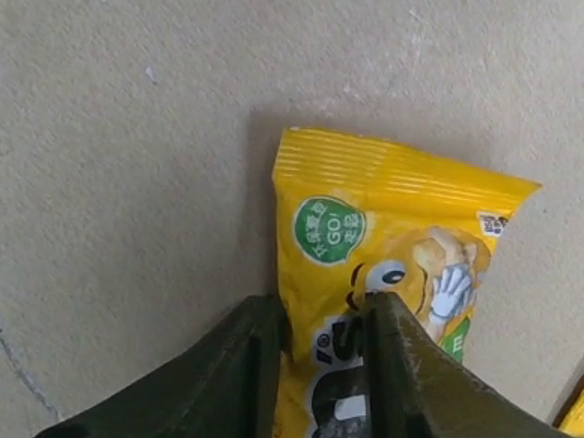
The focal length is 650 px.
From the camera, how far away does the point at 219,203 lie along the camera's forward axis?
0.476ft

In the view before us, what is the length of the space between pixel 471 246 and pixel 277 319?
0.164ft

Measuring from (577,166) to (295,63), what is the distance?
0.092 metres

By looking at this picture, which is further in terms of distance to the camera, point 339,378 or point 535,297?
point 535,297

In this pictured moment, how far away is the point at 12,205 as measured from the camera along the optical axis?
0.131 metres

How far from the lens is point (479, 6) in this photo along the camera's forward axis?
0.154 metres

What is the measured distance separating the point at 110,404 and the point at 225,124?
0.069 meters

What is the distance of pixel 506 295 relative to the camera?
184 mm

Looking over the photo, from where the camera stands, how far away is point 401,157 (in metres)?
0.137

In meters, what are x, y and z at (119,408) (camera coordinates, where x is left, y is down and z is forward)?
(0.022, 0.024, 0.085)

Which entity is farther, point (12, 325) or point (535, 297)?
point (535, 297)

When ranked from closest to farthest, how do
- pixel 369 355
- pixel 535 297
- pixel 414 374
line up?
pixel 414 374 < pixel 369 355 < pixel 535 297

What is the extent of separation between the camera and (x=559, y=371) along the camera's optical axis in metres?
0.202

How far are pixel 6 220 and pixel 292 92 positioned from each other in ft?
0.208

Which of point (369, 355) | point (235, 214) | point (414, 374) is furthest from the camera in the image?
point (235, 214)

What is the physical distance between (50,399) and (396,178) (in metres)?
0.088

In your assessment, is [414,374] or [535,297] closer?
[414,374]

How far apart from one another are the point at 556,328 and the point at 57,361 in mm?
142

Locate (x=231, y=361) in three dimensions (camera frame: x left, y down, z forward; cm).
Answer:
(0.9, 2.2, 10.1)

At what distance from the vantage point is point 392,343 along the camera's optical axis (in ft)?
0.355

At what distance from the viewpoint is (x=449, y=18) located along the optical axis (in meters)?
0.152

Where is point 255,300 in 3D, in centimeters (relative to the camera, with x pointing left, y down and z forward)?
(0.7, 1.7, 13.9)

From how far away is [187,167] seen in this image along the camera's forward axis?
0.140m
